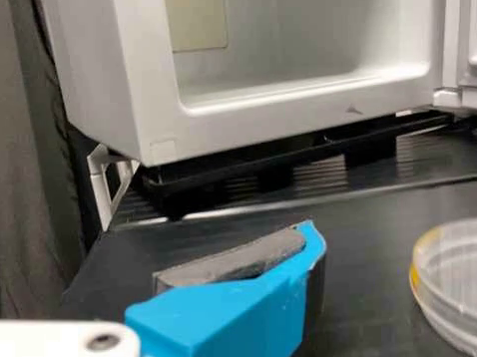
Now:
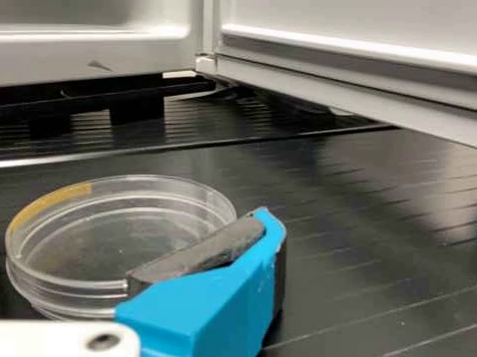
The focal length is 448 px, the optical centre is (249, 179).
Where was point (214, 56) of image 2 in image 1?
[457, 89]
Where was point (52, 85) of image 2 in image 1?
[315, 133]
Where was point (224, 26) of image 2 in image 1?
[472, 57]
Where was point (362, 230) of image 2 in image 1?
out of view
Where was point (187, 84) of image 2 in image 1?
[426, 119]
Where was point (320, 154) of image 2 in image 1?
out of view
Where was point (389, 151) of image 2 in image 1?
out of view
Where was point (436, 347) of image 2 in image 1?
out of view
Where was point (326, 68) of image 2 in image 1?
out of view
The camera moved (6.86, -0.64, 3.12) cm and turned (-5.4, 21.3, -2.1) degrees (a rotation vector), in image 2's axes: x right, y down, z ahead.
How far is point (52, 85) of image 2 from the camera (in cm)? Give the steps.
In image 1: (315, 133)
Lens distortion: small
With the camera's turn undone = (315, 133) rotated by (5.4, -21.3, 2.1) degrees = (148, 88)
Parallax in x = 148 - 52 = 96 px
Pixels from centre = 148 - 249 = -101 px
Depth = (focal length × move right - pixels from centre × move ahead) / parallax = (448 × 6.86 - (-101) × 3.12) / 96 = (3073.28 - (-315.12)) / 96 = 3388.4 / 96 = 35.3 cm
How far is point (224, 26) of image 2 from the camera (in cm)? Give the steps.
In image 1: (472, 57)
Lens distortion: small
With the camera's turn undone = (472, 57) rotated by (5.4, -21.3, 2.1) degrees = (297, 30)
Parallax in x = 297 - 224 = 73 px
Pixels from centre = 297 - 249 = 48 px
Depth = (focal length × move right - pixels from centre × move ahead) / parallax = (448 × 6.86 - 48 × 3.12) / 73 = (3073.28 - 149.76) / 73 = 2923.52 / 73 = 40.0 cm
